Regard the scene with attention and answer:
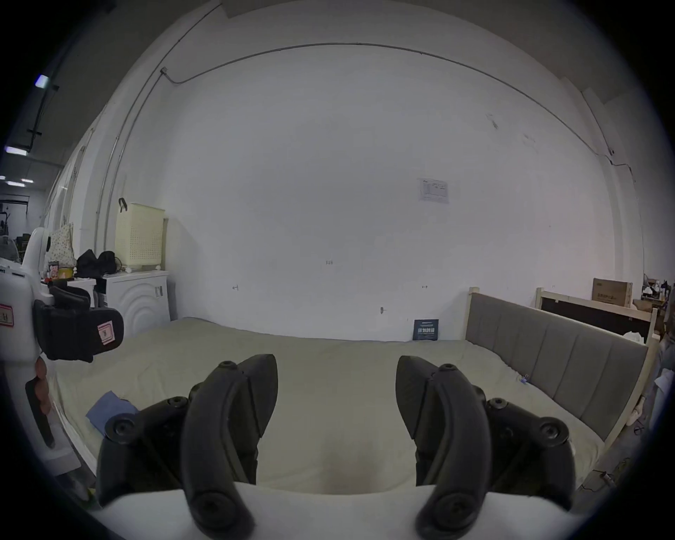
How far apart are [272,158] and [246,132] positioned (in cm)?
38.5

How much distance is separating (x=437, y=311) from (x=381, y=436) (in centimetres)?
94.9

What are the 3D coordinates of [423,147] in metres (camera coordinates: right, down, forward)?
(0.595, -0.853, 1.141)

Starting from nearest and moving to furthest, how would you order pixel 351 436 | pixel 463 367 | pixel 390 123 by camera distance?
pixel 351 436 < pixel 463 367 < pixel 390 123

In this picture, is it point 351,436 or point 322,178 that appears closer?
point 351,436

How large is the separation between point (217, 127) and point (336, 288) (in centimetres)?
167.2

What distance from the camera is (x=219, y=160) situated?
1.221 metres

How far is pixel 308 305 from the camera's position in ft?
3.993

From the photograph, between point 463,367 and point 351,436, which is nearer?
point 351,436

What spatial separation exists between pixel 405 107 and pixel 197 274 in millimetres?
2014

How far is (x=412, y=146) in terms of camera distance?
3.756ft

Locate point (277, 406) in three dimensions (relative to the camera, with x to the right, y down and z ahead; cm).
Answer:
(-19.0, 43.1, 51.9)

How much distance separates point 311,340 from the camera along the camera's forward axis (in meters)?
1.134

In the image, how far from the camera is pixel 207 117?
3.985 feet

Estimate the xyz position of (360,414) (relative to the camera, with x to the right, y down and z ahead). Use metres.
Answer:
(0.071, 0.447, 0.512)

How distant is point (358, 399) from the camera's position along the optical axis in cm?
59.1

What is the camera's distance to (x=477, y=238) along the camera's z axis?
1.148 metres

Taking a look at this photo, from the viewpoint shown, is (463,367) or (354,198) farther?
(354,198)

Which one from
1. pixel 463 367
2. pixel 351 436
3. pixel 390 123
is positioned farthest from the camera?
pixel 390 123

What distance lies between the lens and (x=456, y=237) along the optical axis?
115.8 cm

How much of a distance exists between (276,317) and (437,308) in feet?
3.418

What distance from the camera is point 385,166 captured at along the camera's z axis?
116.6 centimetres

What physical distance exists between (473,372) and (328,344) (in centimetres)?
76.3
